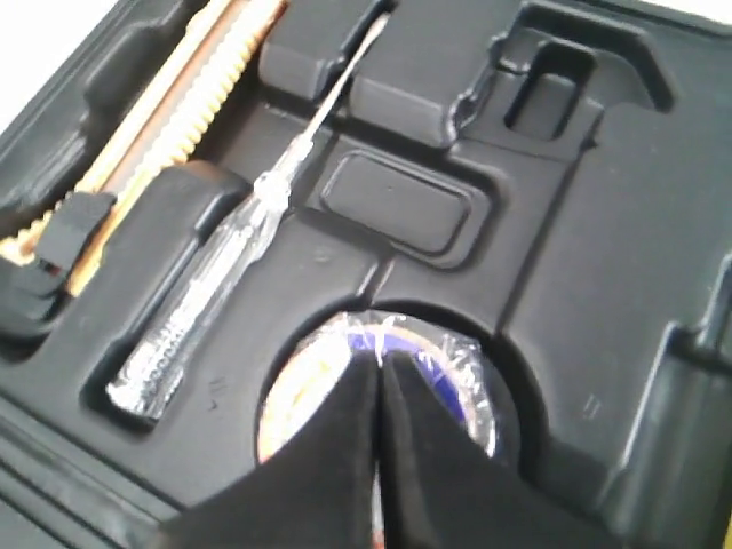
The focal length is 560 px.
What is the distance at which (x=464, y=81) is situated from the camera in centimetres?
15.7

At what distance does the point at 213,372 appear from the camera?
13.3 centimetres

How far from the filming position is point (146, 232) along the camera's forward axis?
0.148 m

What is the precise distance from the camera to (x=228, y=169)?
0.162 metres

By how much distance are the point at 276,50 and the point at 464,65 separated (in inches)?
2.20

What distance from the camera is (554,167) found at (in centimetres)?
14.9

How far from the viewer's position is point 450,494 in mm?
66

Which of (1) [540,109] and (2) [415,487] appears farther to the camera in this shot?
(1) [540,109]

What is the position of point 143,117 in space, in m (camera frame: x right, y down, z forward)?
(-0.065, -0.039, 0.166)

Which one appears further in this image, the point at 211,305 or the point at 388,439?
the point at 211,305

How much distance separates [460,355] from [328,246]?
46 mm

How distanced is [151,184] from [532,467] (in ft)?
0.389

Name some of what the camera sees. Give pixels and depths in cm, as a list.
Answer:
- tape roll (458, 366): 11.4 cm
- toolbox (618, 206): 13.8 cm

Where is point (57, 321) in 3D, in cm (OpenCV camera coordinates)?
(-8.0, 1.8, 14.8)

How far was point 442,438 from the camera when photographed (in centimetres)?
8.2

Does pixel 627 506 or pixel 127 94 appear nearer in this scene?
pixel 627 506

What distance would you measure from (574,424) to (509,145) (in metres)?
0.075

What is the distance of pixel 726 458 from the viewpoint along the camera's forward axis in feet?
0.407
